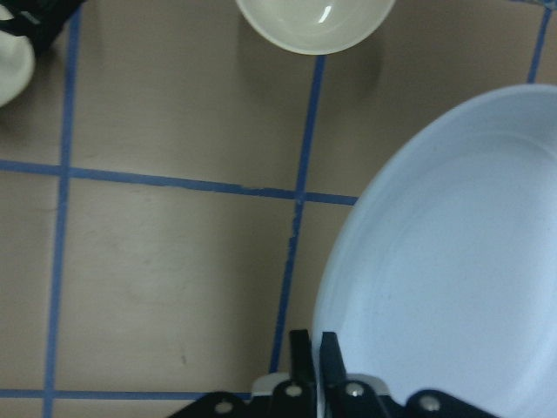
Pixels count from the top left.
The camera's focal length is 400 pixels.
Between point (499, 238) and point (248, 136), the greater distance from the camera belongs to point (248, 136).
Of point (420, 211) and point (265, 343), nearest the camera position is point (420, 211).
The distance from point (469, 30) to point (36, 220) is 493 millimetres.
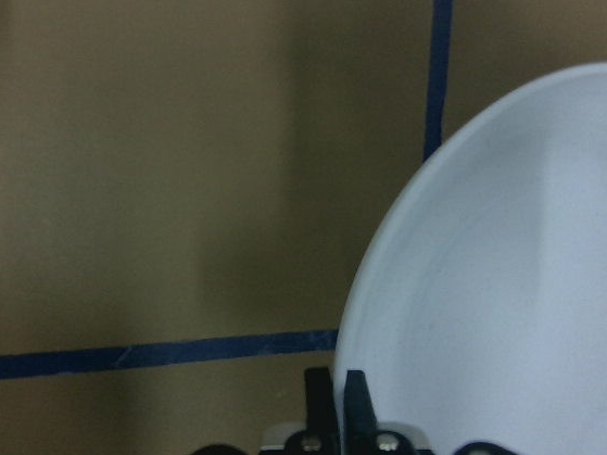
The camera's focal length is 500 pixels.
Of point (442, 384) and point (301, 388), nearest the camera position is point (442, 384).
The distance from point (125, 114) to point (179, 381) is 114 millimetres.
